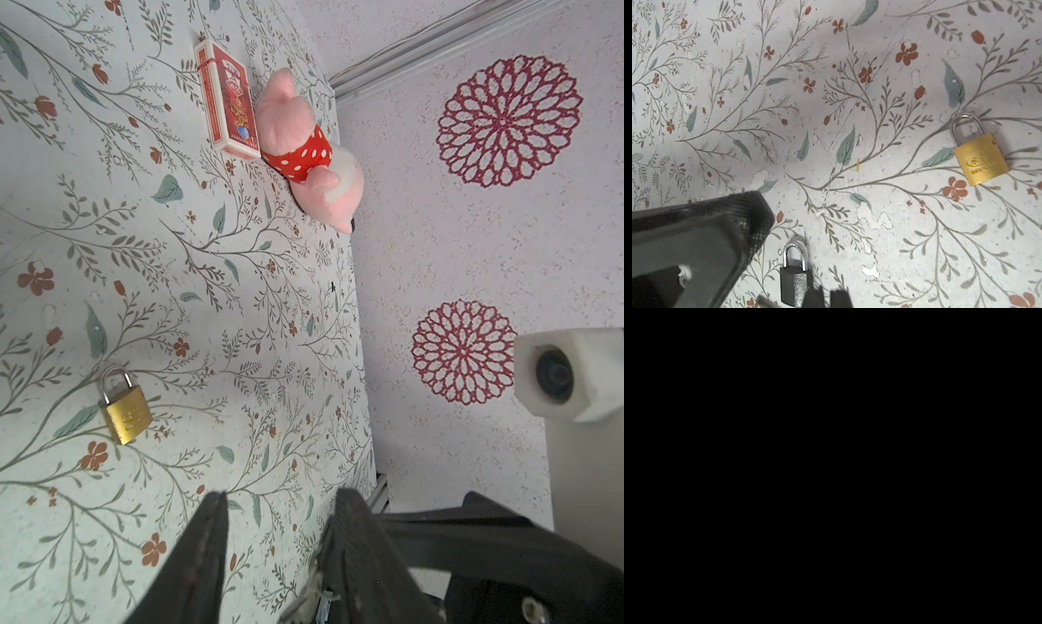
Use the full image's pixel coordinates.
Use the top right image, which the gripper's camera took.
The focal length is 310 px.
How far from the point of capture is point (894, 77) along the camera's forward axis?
234mm

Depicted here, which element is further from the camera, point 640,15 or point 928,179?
point 640,15

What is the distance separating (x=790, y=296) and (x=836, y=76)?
184 millimetres

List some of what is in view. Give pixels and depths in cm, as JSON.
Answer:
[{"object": "silver strip", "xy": [774, 306], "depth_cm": 30.8}]

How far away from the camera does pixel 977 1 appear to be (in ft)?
0.660

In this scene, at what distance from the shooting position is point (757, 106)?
316 millimetres

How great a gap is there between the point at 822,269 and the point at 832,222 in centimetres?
4.0

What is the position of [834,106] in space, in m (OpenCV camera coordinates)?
(-0.002, -0.038, 0.264)

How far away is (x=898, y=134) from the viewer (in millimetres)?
234

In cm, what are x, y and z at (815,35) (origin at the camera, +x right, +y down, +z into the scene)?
(-2.0, -10.1, 27.4)

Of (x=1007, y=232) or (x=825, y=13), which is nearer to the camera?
(x=1007, y=232)

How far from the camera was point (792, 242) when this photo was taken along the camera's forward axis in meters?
0.283

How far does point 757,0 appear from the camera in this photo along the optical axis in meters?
0.314

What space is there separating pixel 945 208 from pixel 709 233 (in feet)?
0.551

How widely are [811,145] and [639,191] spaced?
1.075ft

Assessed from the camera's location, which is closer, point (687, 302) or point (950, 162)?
point (687, 302)

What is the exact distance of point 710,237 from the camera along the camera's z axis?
91mm

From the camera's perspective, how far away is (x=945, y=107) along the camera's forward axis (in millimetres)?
215
